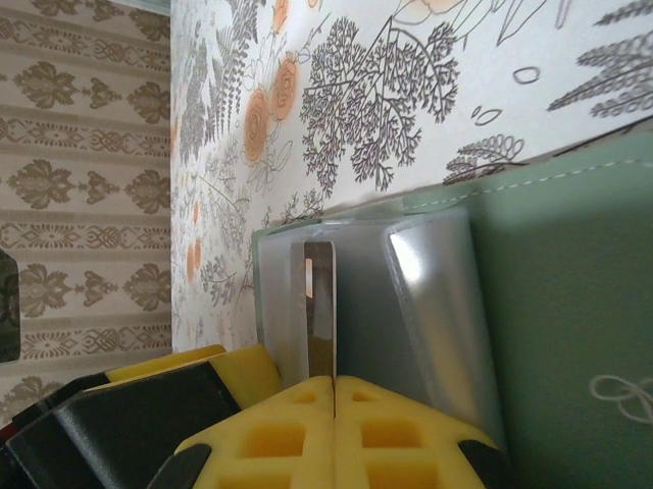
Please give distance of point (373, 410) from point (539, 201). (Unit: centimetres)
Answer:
Best guess: 4.8 centimetres.
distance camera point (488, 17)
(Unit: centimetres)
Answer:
Estimated at 8.1 centimetres.
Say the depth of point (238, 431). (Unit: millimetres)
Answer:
Roughly 67 millimetres from the viewpoint.
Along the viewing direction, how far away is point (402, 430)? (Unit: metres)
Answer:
Close to 0.071 metres.
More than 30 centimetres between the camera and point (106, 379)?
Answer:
No
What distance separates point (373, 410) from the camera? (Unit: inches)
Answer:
Estimated at 2.9 inches.
